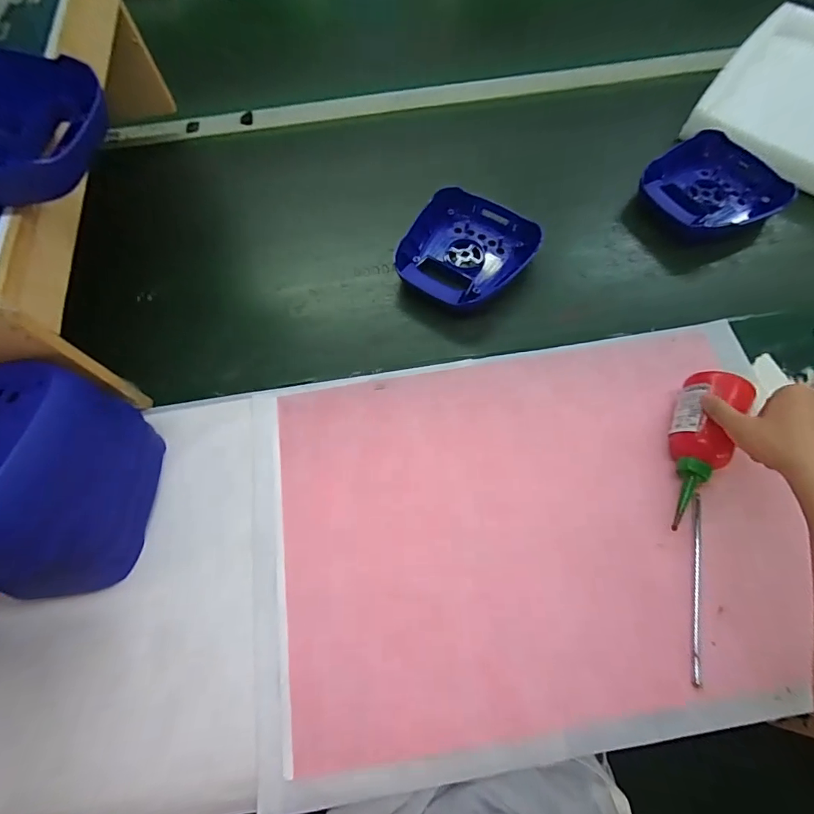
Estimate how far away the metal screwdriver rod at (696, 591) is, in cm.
41.7
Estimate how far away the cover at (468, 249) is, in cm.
58.8
